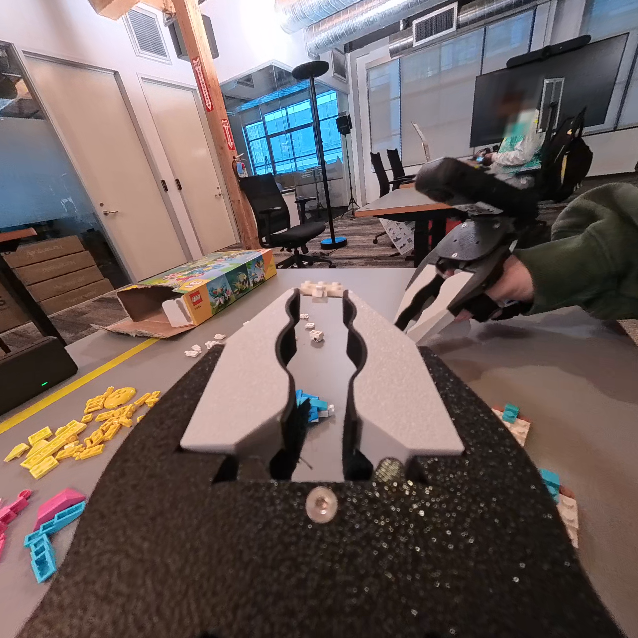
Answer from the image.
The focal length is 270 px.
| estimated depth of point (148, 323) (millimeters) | 495 |
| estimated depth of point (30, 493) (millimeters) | 214 |
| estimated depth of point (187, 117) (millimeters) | 4101 |
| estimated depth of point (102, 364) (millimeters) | 391 |
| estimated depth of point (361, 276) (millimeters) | 543 |
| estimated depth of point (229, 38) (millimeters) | 3845 |
